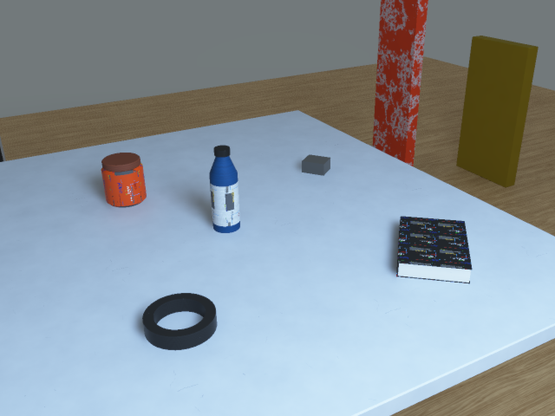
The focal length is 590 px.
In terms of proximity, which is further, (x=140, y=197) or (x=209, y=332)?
(x=140, y=197)

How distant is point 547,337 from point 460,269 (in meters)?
0.164

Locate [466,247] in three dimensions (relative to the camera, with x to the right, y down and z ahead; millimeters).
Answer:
(327, 68, 1020)

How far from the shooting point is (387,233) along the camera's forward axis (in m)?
1.128

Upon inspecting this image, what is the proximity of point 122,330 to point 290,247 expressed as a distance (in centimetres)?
34.7

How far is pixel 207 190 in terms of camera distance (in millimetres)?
1324

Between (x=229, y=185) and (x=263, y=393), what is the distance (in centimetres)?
45.0

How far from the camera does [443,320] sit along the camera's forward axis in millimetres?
881

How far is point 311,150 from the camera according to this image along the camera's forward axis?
1542 mm

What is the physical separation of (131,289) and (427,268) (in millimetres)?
490

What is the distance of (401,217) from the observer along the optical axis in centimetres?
112.5

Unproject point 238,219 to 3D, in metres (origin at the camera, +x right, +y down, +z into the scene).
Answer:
(-0.075, 0.023, 1.148)

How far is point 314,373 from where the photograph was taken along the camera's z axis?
783mm

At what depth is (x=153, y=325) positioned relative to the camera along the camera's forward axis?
0.845 m

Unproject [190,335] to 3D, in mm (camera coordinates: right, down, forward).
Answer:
(-122, 179, 826)

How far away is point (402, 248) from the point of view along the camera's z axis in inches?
40.20

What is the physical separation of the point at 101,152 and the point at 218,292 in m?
0.749

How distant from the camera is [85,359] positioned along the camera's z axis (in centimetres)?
81.8

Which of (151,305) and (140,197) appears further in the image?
(140,197)

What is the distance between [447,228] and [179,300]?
50.7 centimetres
